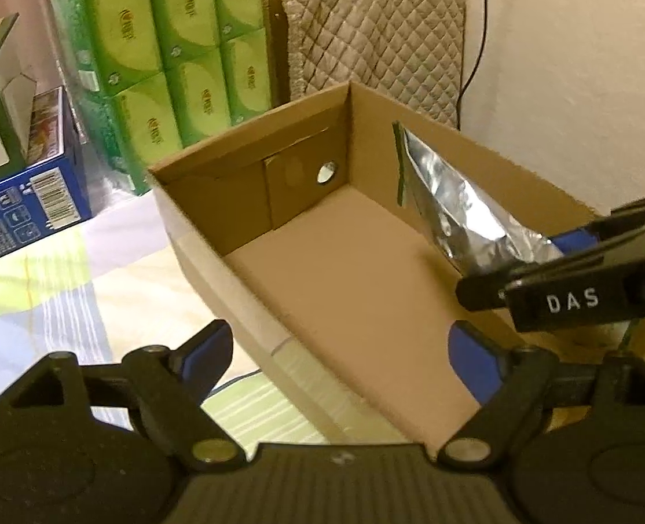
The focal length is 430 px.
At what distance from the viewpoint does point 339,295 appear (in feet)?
1.258

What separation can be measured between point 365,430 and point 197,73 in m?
0.432

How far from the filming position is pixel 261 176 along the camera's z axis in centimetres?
38.1

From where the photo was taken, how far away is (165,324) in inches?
14.31

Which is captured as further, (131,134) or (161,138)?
(161,138)

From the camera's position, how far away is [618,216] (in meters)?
0.188

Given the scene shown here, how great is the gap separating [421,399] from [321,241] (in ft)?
0.601

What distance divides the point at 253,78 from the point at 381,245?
302mm

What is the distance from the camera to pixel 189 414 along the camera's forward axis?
0.240ft

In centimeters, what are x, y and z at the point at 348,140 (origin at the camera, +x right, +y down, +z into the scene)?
(2.6, -12.5, 43.3)

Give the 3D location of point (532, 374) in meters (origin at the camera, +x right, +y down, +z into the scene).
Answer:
(0.045, 0.025, 0.084)

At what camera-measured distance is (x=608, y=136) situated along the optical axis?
597 millimetres

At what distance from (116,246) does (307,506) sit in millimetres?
434

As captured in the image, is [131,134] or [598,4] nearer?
[131,134]

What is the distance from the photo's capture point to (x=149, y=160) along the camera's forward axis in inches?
18.40

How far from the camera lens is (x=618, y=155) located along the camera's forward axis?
0.595 m

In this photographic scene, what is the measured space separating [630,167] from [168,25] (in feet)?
2.367

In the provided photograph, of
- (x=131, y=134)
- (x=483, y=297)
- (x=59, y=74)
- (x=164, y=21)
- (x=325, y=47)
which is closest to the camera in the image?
(x=483, y=297)

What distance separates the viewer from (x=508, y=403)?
2.90 inches

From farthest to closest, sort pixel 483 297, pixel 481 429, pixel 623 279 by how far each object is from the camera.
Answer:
pixel 483 297
pixel 623 279
pixel 481 429

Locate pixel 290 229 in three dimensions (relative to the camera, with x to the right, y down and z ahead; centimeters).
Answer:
(-3.3, -3.3, 43.5)

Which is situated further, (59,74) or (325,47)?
(59,74)

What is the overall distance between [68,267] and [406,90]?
64.2 centimetres
